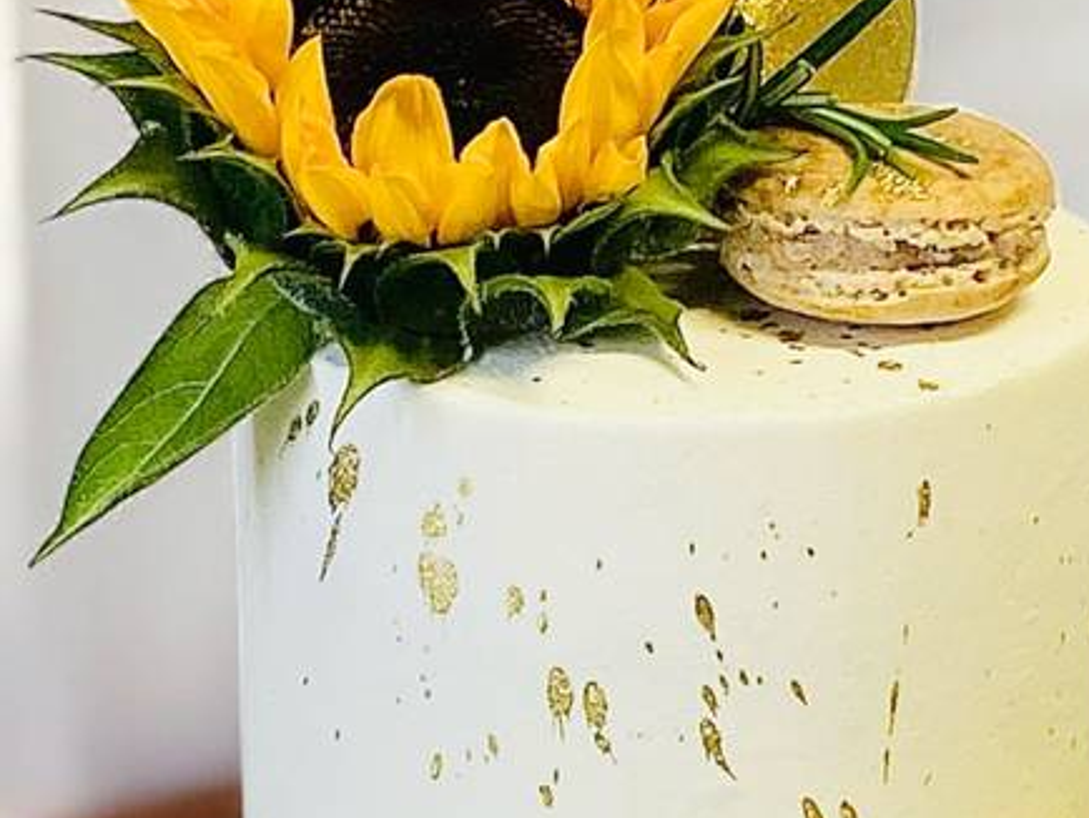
The physical length of the beige macaron @ [894, 229] comes to roughly 43 millimetres.
